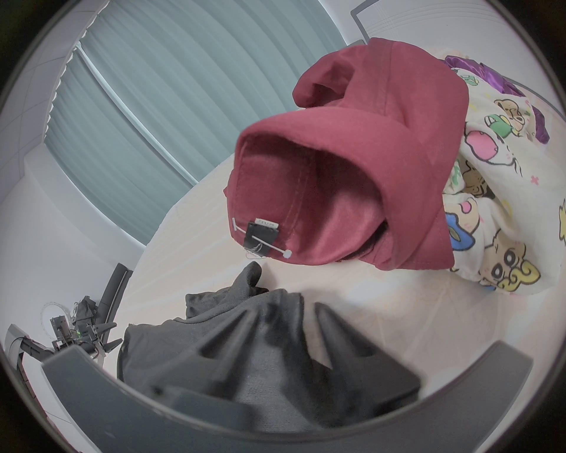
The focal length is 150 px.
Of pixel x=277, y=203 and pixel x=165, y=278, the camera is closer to pixel x=277, y=203.
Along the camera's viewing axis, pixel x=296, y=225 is 0.07 m out.
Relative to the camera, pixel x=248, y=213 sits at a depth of 0.07 m.
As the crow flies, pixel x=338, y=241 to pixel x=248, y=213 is 0.05 m.
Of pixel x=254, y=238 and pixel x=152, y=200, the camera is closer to pixel x=254, y=238.
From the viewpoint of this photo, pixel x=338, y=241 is 0.08 m away.
